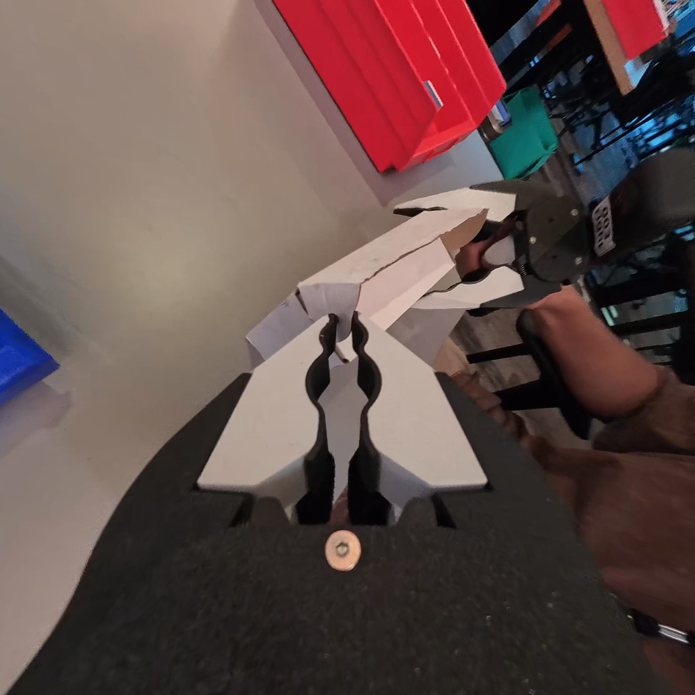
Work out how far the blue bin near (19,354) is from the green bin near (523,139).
roughly 251.7 centimeters

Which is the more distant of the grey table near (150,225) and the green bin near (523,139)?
the green bin

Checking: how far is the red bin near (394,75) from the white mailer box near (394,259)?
roughly 23.1 centimeters

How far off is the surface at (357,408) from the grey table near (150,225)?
roughly 23.8 centimeters

